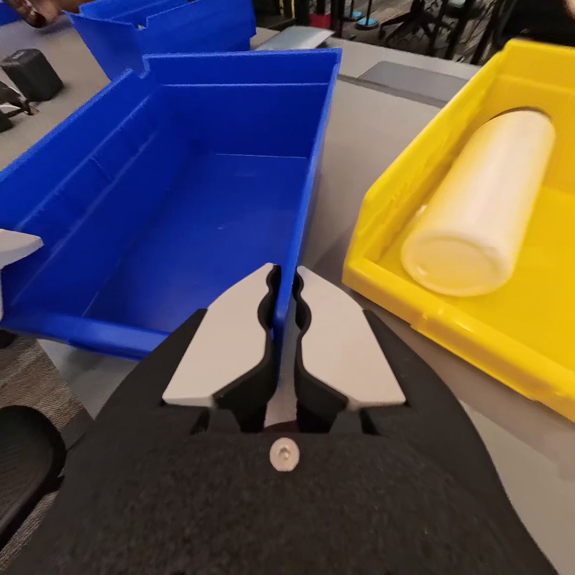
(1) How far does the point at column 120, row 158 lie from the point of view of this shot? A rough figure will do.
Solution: 24 cm
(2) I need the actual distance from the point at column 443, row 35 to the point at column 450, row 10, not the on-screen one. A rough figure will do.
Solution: 15 cm
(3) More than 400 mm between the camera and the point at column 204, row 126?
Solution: no
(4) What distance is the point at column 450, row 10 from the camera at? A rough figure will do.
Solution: 208 cm
